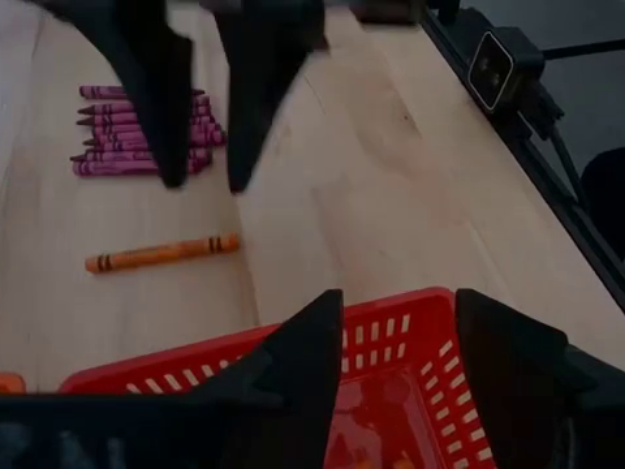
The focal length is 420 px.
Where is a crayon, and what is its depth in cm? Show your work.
Location: (216, 245)
Edge pixels: (85, 266), (239, 241)
Size in the image = sqrt((239 - 85)**2 + (266 - 241)**2) = 156 px
Physical size ~ 8.6 cm
Depth = focal length * physical size / size in the image = 420 * 8.6 / 156 = 23.2 cm
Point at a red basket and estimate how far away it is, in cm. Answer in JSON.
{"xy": [405, 412], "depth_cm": 20.3}
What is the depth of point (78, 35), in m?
0.37
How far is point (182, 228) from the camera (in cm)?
25.9
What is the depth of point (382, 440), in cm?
19.6
